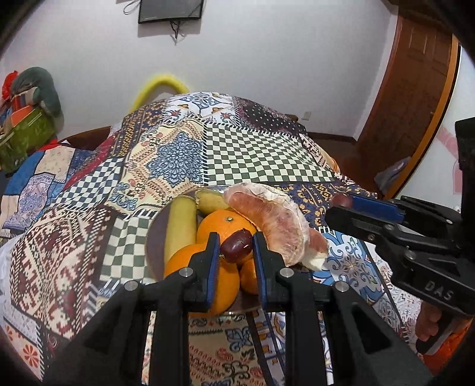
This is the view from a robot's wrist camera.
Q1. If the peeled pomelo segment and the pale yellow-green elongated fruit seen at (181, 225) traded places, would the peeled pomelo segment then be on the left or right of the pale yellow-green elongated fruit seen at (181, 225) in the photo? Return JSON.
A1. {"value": "left"}

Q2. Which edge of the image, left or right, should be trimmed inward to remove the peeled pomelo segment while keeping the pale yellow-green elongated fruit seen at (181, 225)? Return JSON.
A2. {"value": "right"}

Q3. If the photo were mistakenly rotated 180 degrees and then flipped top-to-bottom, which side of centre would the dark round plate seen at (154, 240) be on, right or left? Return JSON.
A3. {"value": "right"}

